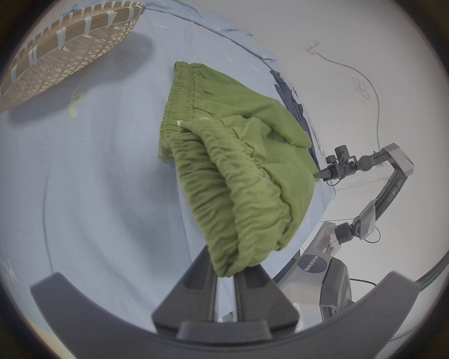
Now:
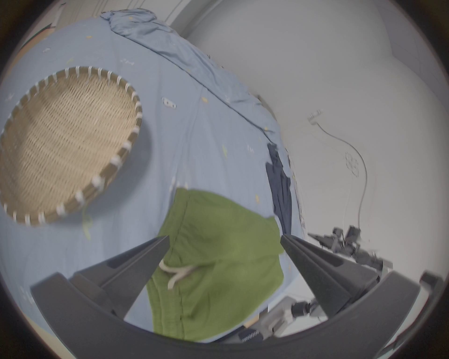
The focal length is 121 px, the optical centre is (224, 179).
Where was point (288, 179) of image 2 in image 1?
[300, 105]
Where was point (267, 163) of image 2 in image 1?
[275, 85]
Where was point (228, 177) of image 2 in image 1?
[241, 78]
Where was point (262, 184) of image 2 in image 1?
[276, 99]
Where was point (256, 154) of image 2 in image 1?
[262, 73]
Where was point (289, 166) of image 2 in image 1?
[297, 97]
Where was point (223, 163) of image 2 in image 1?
[231, 67]
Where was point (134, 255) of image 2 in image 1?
on the gripper
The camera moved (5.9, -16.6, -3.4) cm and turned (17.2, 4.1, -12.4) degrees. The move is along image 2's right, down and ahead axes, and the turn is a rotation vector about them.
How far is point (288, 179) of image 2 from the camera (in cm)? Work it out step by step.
In image 1: (300, 105)
Lens distortion: too large to triangulate
Estimated depth ≈ 84.4 cm
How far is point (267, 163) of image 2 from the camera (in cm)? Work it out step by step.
In image 1: (275, 85)
Lens distortion: too large to triangulate
Estimated depth ≈ 66.7 cm
